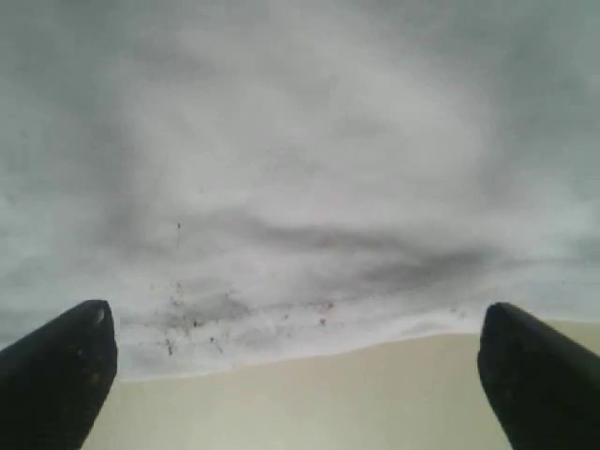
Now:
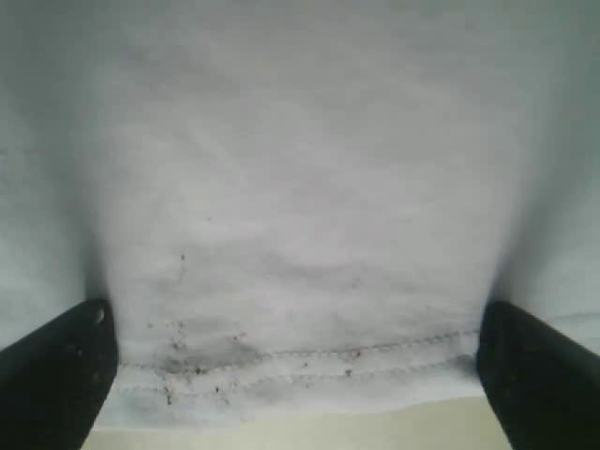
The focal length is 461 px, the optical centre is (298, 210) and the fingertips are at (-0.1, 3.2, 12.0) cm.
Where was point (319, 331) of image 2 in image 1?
[298, 286]
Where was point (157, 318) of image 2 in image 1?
[157, 281]
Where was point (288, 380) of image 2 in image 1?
[272, 330]
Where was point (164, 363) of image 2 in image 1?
[165, 319]
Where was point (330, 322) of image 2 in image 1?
[307, 278]
